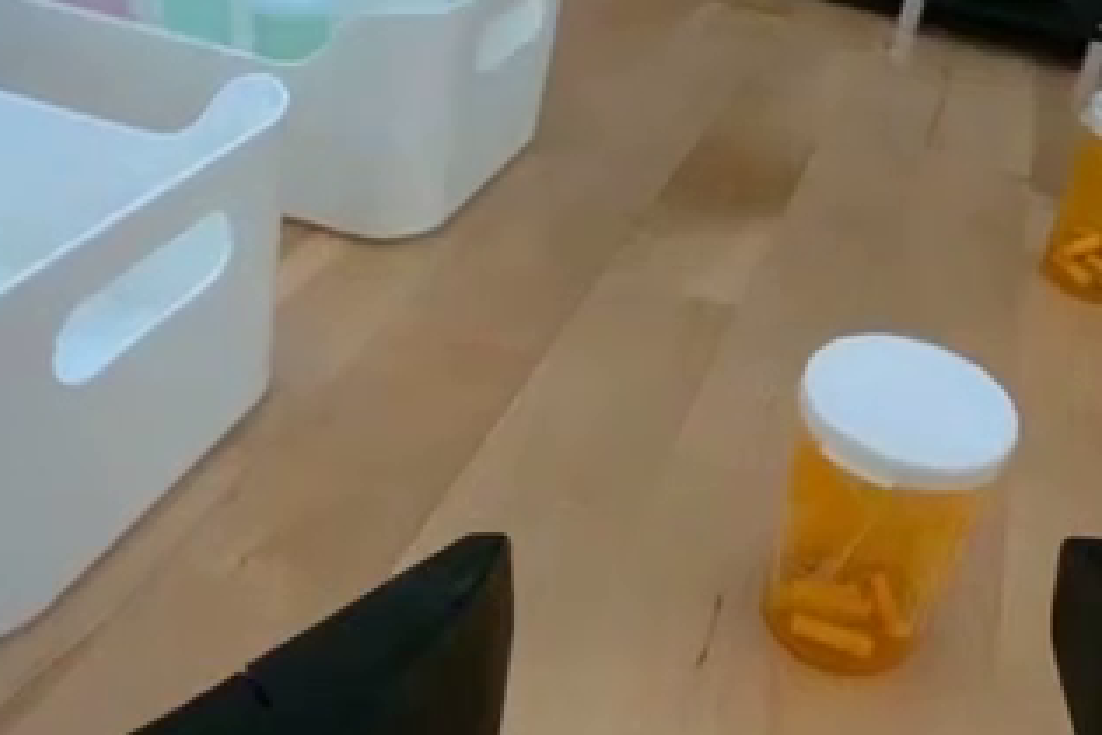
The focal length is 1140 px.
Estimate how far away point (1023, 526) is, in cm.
31.9
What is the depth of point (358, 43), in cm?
33.6
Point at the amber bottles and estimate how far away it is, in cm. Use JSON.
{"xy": [907, 495], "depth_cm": 23.1}
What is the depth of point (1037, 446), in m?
0.35
